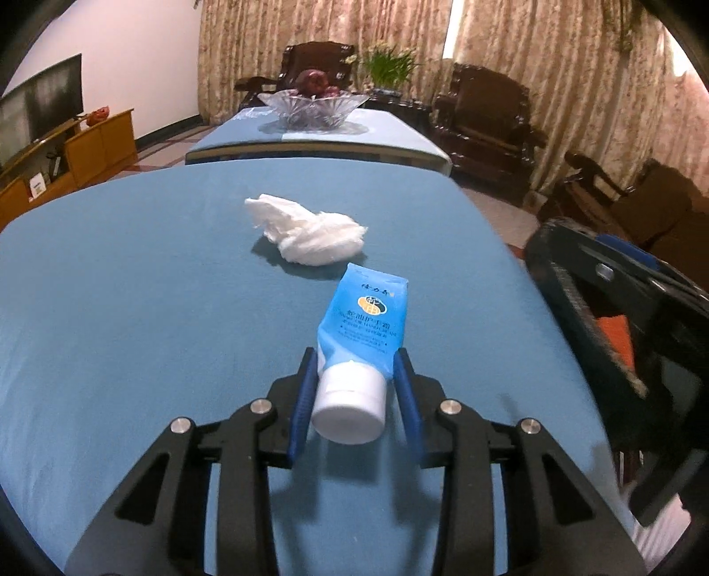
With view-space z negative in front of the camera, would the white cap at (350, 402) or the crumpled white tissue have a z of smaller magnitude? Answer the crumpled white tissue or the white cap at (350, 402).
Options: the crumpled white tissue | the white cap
the white cap
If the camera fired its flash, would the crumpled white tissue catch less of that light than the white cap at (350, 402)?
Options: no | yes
yes
